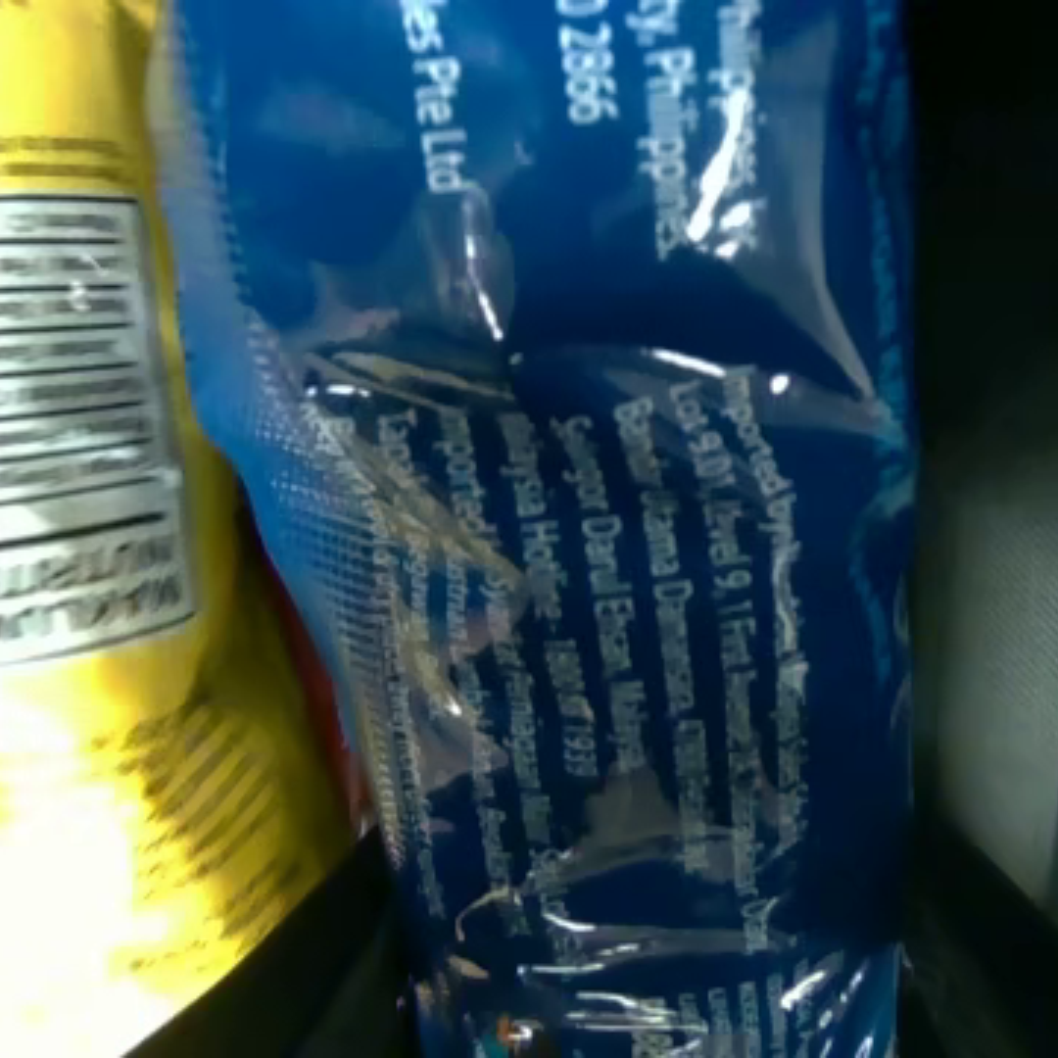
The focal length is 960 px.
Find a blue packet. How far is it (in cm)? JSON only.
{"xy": [630, 530], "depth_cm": 6.7}
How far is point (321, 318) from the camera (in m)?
0.064
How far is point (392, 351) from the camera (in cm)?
6.5
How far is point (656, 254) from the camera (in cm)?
6.4
